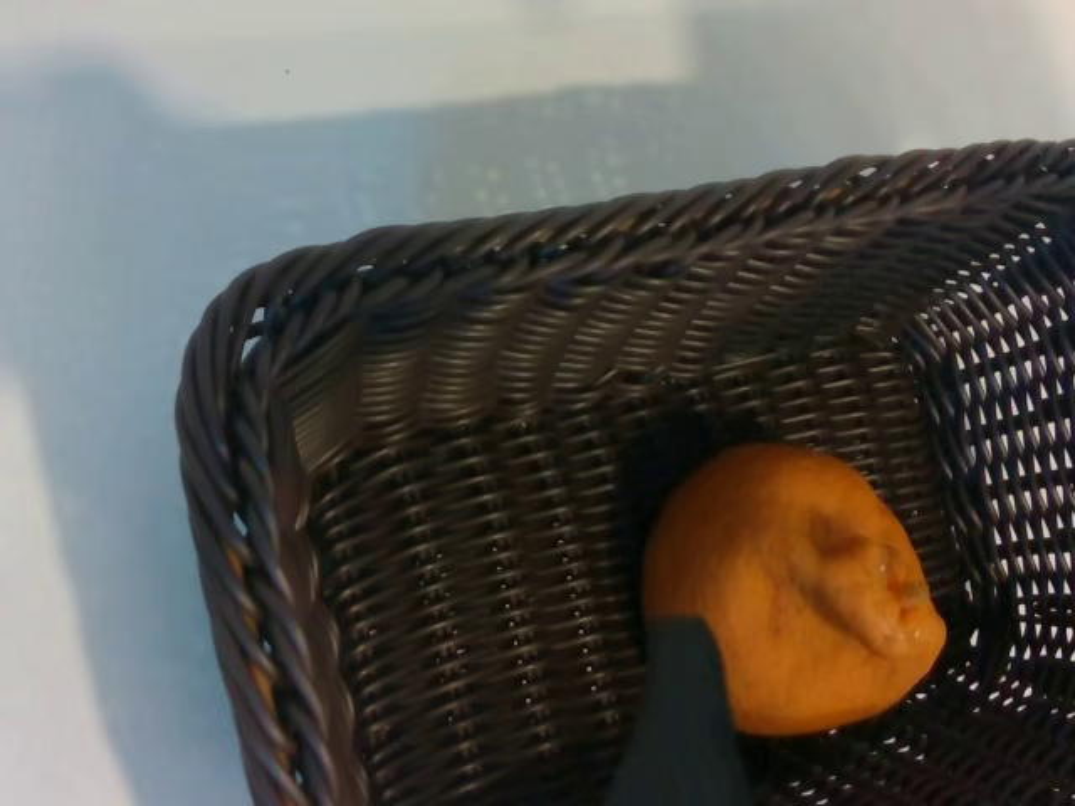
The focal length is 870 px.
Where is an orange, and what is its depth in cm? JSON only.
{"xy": [778, 546], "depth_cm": 19.2}
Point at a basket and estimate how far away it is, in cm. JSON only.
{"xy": [442, 420], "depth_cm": 20.2}
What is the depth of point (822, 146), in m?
0.27
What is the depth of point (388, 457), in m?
0.20
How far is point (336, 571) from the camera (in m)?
0.19
